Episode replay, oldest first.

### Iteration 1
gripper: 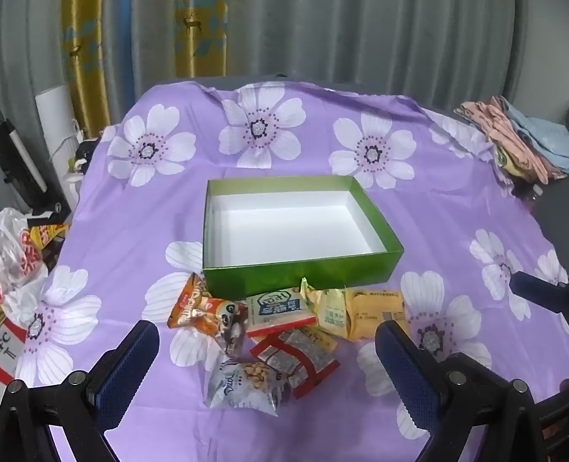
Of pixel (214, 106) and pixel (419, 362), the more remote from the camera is pixel (214, 106).
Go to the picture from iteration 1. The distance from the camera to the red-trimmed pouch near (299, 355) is 249 millimetres.

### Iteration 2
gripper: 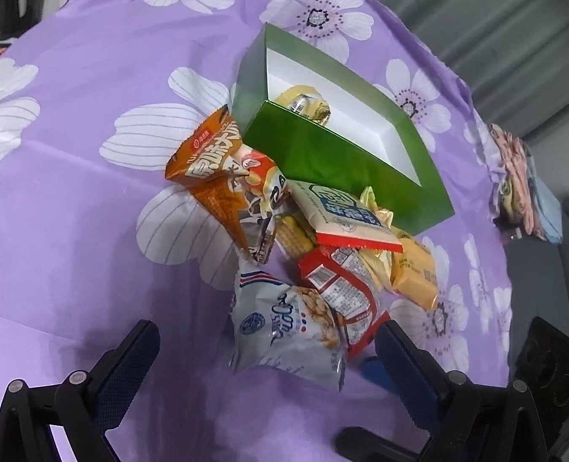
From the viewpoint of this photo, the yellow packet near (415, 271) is 242 millimetres away.

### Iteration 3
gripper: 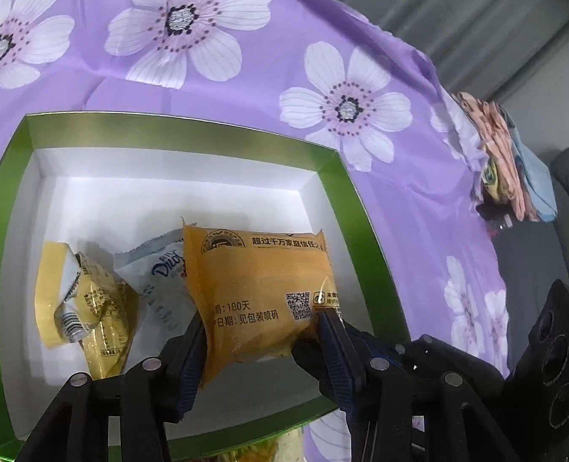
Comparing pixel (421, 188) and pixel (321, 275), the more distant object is pixel (421, 188).
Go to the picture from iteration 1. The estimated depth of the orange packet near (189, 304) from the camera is 272 millimetres.
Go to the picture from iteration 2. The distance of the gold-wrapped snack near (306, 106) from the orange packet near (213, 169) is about 150 millimetres.
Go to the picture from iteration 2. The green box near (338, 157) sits 198 millimetres from the camera.
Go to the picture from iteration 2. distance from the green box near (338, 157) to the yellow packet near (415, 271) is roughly 141 millimetres
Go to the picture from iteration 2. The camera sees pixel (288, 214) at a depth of 197 millimetres.
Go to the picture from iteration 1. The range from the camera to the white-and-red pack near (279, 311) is 278 millimetres.
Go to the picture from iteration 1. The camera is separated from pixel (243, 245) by 416 millimetres.
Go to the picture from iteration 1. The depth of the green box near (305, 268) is 319 millimetres.
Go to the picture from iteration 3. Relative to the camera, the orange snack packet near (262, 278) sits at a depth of 114 millimetres.
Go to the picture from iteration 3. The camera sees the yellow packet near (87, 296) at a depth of 100 millimetres.
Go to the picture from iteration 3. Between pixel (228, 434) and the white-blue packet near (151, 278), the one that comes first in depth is pixel (228, 434).
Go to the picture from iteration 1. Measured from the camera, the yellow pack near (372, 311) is 308 millimetres away.
